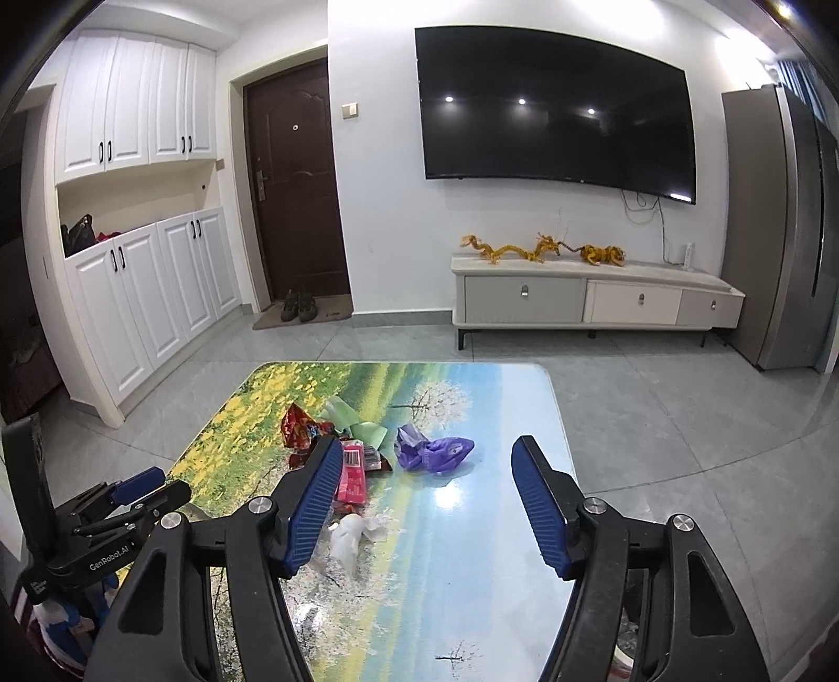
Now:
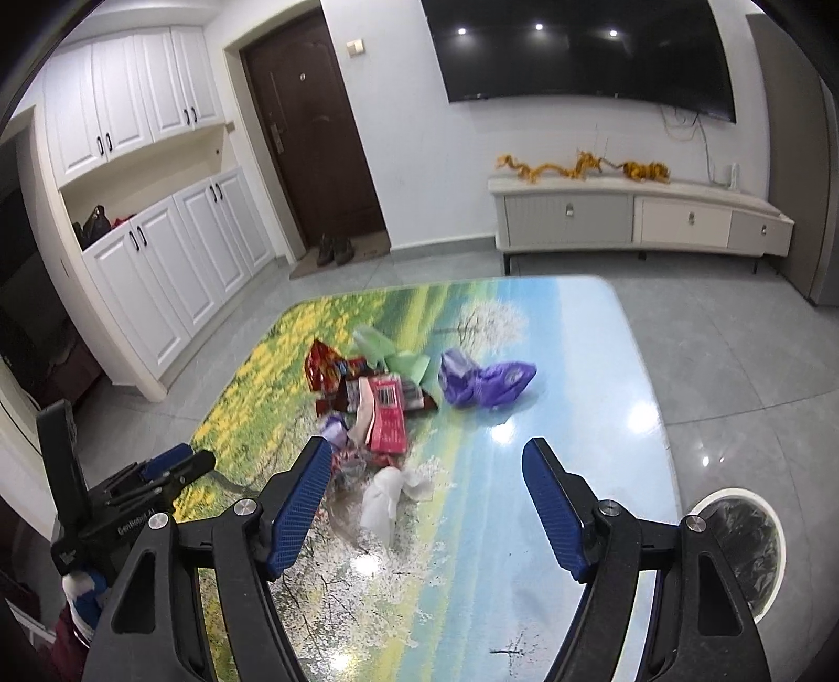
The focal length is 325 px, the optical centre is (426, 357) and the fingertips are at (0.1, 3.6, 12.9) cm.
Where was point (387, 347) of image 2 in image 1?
[352, 417]
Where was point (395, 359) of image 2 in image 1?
[359, 427]
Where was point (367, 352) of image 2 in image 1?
[335, 420]
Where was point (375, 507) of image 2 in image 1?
[341, 544]
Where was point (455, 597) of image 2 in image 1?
[406, 615]
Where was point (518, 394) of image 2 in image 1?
[458, 463]
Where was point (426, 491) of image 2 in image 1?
[381, 534]
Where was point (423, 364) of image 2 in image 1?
[381, 434]
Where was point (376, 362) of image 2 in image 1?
[343, 428]
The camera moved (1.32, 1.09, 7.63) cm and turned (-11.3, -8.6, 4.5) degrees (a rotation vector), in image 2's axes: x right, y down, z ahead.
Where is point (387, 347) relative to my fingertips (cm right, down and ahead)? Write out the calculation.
In image 1: (352, 417)
Lens distortion: too large to triangulate
Depth by eye ≈ 35.1 cm
Right of the camera = (x − centre x) × depth ÷ focal length = (387 − 426) × 35.1 ÷ 325 = -4.2 cm
Down from the camera = (y − centre y) × depth ÷ focal length = (347 − 357) × 35.1 ÷ 325 = -1.1 cm
From the fingertips = (right, down, depth) − fingertips = (-4.2, -1.1, 35.1) − (0.1, 3.6, 12.9) = (-4.3, -4.7, 22.2) cm
Would the fingertips close on that exact spot? no
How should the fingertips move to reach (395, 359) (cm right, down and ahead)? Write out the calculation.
In image 1: (359, 427)
Lens distortion: too large to triangulate
Depth by eye ≈ 35.4 cm
Right of the camera = (x − centre x) × depth ÷ focal length = (395 − 426) × 35.4 ÷ 325 = -3.4 cm
Down from the camera = (y − centre y) × depth ÷ focal length = (359 − 357) × 35.4 ÷ 325 = 0.2 cm
From the fingertips = (right, down, depth) − fingertips = (-3.4, 0.2, 35.4) − (0.1, 3.6, 12.9) = (-3.5, -3.4, 22.5) cm
Would the fingertips close on that exact spot? no
